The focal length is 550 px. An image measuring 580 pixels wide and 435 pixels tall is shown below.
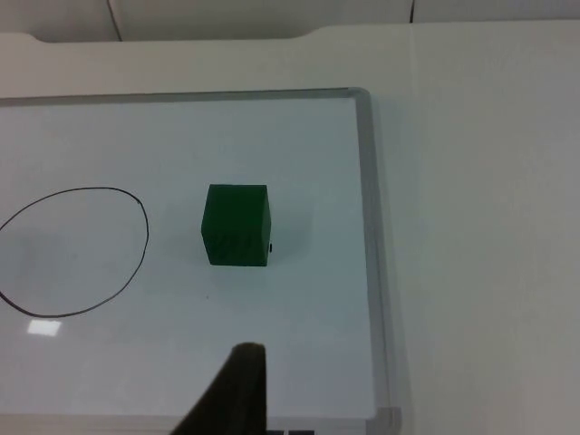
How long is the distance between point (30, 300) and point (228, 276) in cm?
16.5

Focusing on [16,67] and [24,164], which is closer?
[24,164]

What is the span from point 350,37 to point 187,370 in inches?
18.32

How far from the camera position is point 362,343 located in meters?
0.415

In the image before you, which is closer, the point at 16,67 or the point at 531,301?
the point at 531,301

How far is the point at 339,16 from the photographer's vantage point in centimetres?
72.1

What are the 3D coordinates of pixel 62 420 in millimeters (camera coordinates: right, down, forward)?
(-160, 133, 393)

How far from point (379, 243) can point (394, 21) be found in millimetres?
379

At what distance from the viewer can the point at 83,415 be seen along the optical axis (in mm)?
394

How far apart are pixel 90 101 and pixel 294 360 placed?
0.403 metres

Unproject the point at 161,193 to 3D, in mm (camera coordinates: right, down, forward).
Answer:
(-122, -38, 530)

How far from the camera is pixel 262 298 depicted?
0.446 m

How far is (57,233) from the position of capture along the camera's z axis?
1.661ft

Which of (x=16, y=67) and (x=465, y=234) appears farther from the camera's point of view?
(x=16, y=67)

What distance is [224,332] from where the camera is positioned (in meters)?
0.429

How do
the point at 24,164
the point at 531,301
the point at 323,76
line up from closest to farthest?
the point at 531,301, the point at 24,164, the point at 323,76

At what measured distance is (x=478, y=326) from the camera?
0.420 meters

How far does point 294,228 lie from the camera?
490 mm

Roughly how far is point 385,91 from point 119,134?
0.293 meters

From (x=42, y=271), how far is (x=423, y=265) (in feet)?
1.067

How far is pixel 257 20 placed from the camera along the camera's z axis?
0.733m

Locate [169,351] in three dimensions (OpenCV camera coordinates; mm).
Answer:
(-92, 90, 422)

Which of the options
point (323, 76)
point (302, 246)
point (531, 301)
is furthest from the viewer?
point (323, 76)
